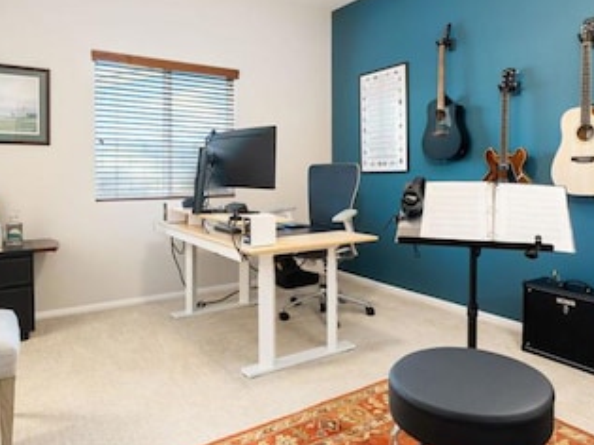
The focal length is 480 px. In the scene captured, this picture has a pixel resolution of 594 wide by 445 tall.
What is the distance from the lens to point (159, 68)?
3953 mm

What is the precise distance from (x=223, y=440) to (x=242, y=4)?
357 centimetres

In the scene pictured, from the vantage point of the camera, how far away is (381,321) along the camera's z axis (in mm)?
3420

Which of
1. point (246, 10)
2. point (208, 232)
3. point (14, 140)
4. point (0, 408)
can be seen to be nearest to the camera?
point (0, 408)

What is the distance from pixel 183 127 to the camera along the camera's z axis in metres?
4.17

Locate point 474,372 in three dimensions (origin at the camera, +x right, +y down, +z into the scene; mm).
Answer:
(487, 396, 1301)

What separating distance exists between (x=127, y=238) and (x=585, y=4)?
3619mm

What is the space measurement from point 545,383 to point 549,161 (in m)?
2.03

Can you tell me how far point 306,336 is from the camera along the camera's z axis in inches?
124

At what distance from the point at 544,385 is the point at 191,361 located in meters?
2.04

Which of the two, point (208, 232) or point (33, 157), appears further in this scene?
point (33, 157)

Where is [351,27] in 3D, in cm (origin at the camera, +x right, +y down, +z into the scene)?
(55, -192, 442)

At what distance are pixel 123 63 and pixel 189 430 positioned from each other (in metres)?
2.85

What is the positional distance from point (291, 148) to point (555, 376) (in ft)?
9.88

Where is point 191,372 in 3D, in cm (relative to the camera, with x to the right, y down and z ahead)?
(-53, 76, 269)

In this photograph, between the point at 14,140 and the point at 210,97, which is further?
the point at 210,97

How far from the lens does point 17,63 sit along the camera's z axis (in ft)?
11.3

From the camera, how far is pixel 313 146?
4765 mm

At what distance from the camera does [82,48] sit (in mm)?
3630

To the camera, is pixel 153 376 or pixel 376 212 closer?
pixel 153 376

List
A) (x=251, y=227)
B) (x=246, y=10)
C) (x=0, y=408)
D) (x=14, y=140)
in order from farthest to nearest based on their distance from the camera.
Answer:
(x=246, y=10)
(x=14, y=140)
(x=251, y=227)
(x=0, y=408)

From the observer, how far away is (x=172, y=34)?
12.9 ft

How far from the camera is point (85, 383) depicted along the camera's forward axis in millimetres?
2615
